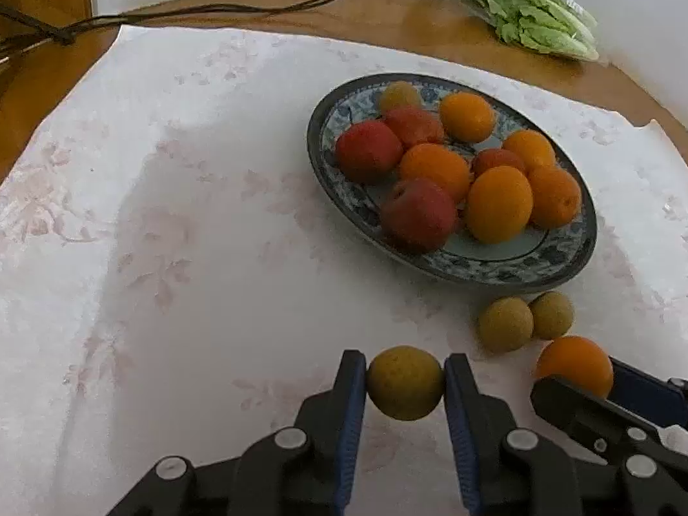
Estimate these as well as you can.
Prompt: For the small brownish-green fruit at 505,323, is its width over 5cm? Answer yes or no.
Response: no

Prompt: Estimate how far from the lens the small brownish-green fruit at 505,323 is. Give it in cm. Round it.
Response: about 16cm

